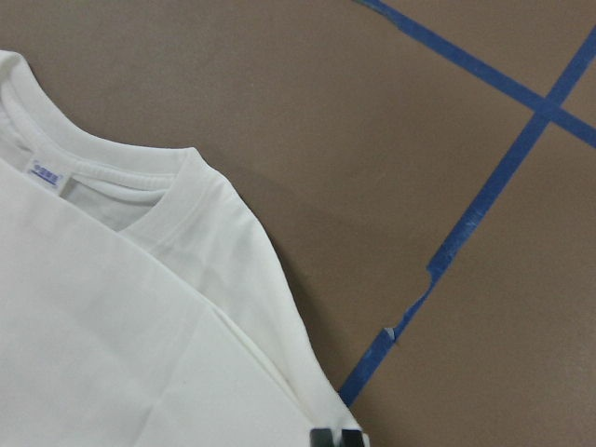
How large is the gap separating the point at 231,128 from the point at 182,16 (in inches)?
3.51

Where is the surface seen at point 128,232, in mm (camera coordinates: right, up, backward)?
(-108, -6, -271)

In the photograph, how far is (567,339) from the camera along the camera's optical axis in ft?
0.778

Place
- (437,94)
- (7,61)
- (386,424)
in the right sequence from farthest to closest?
(7,61), (437,94), (386,424)

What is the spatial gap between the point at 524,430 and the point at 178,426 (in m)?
0.191

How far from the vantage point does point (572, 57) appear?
0.854 ft

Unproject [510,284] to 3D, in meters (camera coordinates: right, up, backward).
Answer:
(0.120, -0.036, -0.245)

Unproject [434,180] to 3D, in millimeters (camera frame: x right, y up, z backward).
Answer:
(81, 25, -259)

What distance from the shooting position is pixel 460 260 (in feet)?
0.821

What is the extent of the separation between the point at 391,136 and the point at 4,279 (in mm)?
263

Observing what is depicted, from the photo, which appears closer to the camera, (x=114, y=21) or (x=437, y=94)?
(x=437, y=94)

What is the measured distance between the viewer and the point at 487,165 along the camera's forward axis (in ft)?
0.842

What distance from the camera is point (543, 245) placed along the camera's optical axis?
246 millimetres

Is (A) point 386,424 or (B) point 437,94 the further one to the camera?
(B) point 437,94

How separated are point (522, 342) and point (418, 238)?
0.080 m

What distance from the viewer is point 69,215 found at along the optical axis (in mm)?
277

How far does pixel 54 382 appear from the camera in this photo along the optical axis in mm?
261

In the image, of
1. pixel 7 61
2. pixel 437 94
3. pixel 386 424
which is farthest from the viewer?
pixel 7 61

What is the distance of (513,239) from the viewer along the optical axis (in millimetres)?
248

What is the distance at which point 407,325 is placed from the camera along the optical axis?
0.248m

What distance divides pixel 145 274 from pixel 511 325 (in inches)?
8.44

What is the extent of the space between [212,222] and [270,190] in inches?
1.60
